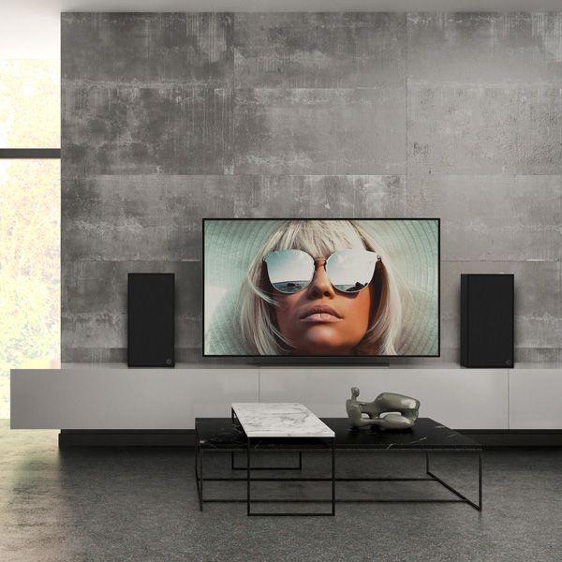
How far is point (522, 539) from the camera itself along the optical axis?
3.50 metres

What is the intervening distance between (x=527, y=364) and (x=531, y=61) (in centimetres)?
224

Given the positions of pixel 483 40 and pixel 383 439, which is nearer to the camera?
pixel 383 439

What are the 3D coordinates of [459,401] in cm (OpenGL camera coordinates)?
(122, -82, -547)

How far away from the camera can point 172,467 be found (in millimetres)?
4996

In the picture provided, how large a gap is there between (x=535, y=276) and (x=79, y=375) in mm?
3338

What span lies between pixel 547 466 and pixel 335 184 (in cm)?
242

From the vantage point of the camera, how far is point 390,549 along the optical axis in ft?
11.0

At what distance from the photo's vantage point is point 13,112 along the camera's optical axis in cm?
676

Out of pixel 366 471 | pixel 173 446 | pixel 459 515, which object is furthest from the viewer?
pixel 173 446

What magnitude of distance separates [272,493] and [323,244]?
198 centimetres

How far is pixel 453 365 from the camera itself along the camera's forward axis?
573 centimetres

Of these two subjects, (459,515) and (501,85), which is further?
(501,85)

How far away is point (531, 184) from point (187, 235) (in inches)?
101

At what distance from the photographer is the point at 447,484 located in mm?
4473

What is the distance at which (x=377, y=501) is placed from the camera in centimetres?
410

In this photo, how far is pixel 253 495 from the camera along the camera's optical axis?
4.21m

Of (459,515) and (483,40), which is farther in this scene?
(483,40)

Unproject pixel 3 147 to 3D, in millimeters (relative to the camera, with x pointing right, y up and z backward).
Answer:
(-2350, 1129, -6785)

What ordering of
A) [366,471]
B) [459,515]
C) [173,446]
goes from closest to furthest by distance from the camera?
[459,515], [366,471], [173,446]

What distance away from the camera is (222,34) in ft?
19.4

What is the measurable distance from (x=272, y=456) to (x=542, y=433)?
202cm

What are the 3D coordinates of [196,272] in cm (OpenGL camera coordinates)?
(-62, 7, -587)
